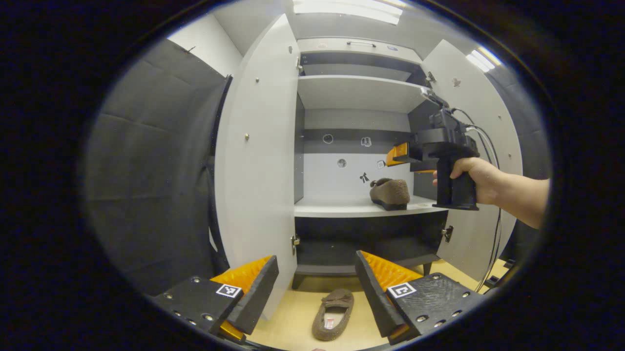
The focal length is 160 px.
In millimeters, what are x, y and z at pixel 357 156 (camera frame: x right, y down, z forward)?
(193, -109, 660)

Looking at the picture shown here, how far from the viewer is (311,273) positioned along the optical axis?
352mm

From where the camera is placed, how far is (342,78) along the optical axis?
1.345ft

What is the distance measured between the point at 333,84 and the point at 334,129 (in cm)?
25.2

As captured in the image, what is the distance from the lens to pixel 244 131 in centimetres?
16.9

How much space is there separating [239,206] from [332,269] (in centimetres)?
35.7

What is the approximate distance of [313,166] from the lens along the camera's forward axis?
0.680 metres

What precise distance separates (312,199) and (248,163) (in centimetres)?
45.6

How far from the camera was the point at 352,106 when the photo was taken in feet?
2.040

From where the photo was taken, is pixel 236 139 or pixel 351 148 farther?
pixel 351 148

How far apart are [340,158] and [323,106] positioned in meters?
0.283

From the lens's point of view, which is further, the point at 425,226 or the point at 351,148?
the point at 351,148

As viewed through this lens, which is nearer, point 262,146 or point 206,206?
point 262,146

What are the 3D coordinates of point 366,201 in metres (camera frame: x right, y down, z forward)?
(0.201, 0.098, 0.555)

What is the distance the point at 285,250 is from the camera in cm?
29.7

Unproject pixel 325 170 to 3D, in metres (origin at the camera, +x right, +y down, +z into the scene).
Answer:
(0.055, -0.036, 0.674)

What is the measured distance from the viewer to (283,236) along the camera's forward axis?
29.4 centimetres

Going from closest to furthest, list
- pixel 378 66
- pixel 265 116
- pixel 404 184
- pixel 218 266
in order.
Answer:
pixel 265 116 < pixel 404 184 < pixel 378 66 < pixel 218 266

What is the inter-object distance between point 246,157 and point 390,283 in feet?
0.676

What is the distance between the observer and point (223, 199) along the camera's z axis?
5.41 inches

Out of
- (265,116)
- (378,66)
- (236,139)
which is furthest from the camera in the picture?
(378,66)

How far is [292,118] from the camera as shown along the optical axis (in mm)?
367

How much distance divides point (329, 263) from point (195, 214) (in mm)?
815
